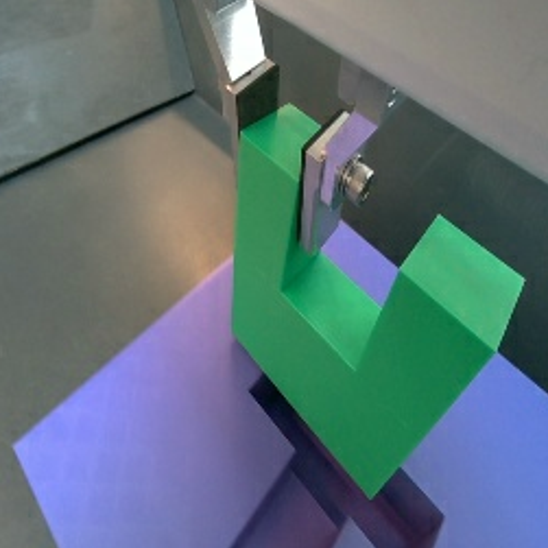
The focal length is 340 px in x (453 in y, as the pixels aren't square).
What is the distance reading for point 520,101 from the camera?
6.1 cm

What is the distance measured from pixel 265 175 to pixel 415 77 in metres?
0.065

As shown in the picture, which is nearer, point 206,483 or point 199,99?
point 206,483

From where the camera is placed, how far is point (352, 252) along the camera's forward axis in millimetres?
255

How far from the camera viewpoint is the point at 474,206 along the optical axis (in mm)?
277

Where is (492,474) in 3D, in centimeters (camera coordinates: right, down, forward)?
(11.6, 8.0, 18.2)

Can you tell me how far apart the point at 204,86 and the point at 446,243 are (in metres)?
0.391

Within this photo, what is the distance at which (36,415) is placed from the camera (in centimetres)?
21.8

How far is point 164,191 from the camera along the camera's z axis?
343 millimetres

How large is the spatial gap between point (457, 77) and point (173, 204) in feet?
0.994

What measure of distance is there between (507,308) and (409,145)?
0.736 feet

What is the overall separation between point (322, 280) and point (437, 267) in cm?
5.9

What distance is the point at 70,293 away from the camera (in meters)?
0.268

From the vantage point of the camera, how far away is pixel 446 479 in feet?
0.584

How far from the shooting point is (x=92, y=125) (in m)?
0.368

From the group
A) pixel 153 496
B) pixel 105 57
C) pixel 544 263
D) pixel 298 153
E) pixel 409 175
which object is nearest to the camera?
pixel 298 153

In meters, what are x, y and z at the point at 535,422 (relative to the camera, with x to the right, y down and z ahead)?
(0.153, 0.065, 0.201)

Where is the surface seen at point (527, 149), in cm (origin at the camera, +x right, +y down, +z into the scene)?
(4.6, -1.7, 6.3)

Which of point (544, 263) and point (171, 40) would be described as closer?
point (544, 263)

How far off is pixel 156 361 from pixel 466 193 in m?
0.255

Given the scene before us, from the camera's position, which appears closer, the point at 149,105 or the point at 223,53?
the point at 223,53

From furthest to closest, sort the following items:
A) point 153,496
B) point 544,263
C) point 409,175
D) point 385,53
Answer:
point 409,175
point 544,263
point 153,496
point 385,53

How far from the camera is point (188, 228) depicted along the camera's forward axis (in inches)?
12.66
